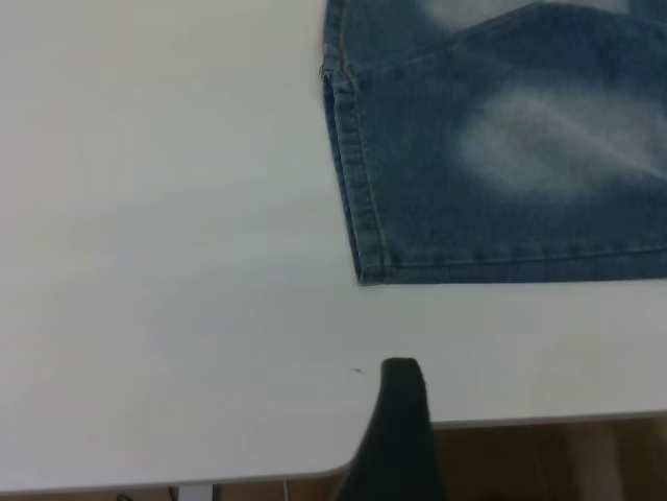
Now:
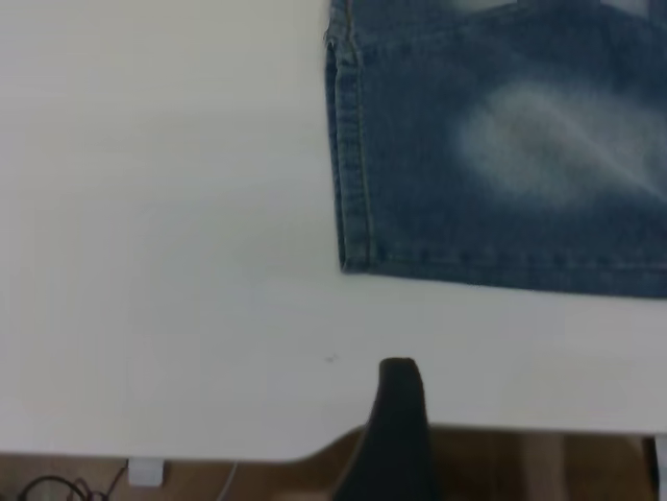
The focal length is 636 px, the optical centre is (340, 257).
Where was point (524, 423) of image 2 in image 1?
[560, 413]
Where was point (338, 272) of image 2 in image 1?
[356, 286]
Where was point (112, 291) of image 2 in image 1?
[137, 326]
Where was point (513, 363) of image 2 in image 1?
[540, 355]
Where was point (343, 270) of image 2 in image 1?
[360, 283]
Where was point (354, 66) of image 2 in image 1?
[351, 93]
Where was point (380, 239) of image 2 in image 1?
[393, 249]
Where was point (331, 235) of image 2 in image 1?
[345, 251]
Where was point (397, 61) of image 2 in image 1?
[392, 83]
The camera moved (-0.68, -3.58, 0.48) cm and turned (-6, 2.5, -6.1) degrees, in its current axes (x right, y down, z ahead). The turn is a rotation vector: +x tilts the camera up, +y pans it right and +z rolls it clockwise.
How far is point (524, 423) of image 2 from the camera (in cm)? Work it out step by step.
Match in image 1: (560, 413)
Lens distortion: small
Without the rotation = (560, 413) rotated by (6, -2.5, 6.1) degrees = (511, 363)
Disparity in y = 363 - 423 = -60 px
Pixels from centre = 363 - 257 = 106 px
Depth = (focal length * move down - pixels from centre * move ahead) / disparity = (636 * (-3.58) - 106 * 0.48) / (-60) = (-2276.88 - 50.88) / (-60) = -2327.76 / (-60) = 38.8 cm
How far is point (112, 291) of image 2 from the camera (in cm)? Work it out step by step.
Match in image 1: (137, 326)
Lens distortion: small
Without the rotation = (137, 326) rotated by (6, -2.5, 6.1) degrees = (104, 236)
Disparity in y = 236 - 291 = -55 px
Pixels from centre = 236 - 257 = -21 px
Depth = (focal length * move down - pixels from centre * move ahead) / disparity = (636 * (-3.58) - (-21) * 0.48) / (-55) = (-2276.88 - (-10.08)) / (-55) = -2266.8 / (-55) = 41.2 cm
